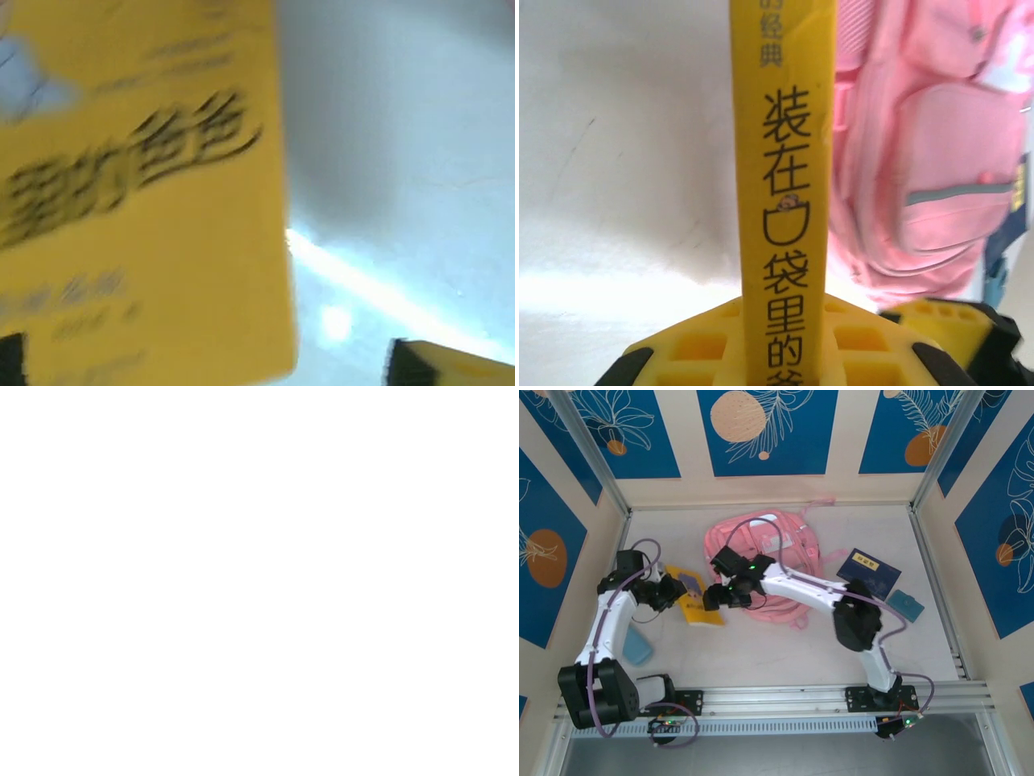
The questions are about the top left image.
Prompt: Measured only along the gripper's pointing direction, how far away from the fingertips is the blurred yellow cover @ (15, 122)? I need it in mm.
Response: ~34 mm

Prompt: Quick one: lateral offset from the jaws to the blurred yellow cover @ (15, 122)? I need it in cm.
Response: left by 4.0 cm

